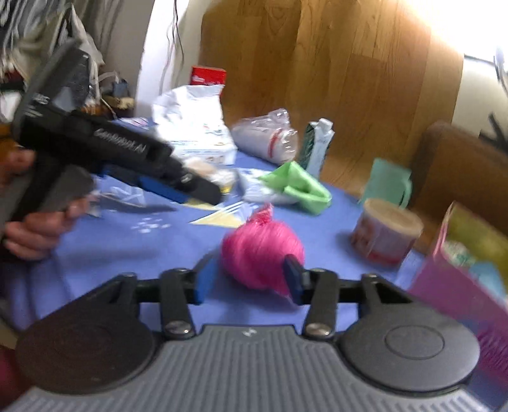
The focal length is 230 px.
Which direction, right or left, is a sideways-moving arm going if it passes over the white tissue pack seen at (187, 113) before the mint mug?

right

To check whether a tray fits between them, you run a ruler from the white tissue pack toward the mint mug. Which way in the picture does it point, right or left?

right

